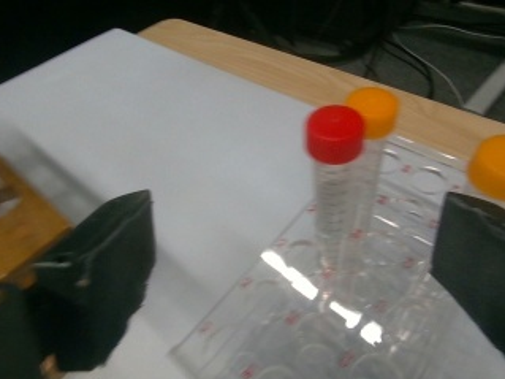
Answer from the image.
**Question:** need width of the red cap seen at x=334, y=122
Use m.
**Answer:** 0.019 m

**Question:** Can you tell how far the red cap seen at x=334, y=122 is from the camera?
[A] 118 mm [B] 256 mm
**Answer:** A

